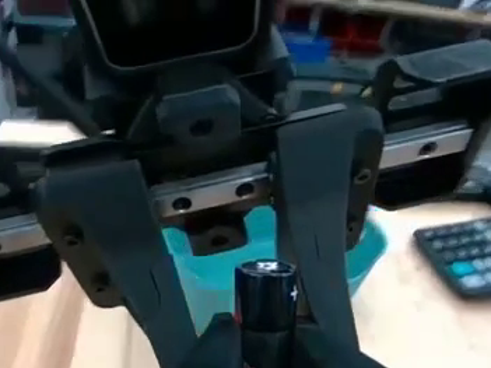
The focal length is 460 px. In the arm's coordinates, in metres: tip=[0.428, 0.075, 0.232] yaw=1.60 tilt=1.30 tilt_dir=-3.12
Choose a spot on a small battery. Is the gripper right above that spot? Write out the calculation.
Small battery: pixel (266, 276)
Going straight down, the gripper lands at: (265, 329)
Error right in the image ~ -0.002 m
Error up in the image ~ -0.006 m, after correcting for the viewing angle (in raw pixels, the point is above the landing spot)
Image right, in the arm's axes = (cos(yaw), sin(yaw)) = (cos(1.60), sin(1.60)) = (-0.029, 1.000)
Image up, in the arm's axes = (-sin(yaw), cos(yaw)) = (-1.000, -0.029)
Move = error right * image right + error up * image up = -0.002 * (-0.029, 1.000) + (-0.006) * (-1.000, -0.029) = (0.006, -0.002) m
Goal = tip + move = (0.428, 0.075) + (0.006, -0.002) = (0.434, 0.073) m
Distance to move = sqrt(0.006**2 + (-0.002)**2) = 0.006 m
Lined up (within 0.02 m)? 0.006 < 0.02, so yes
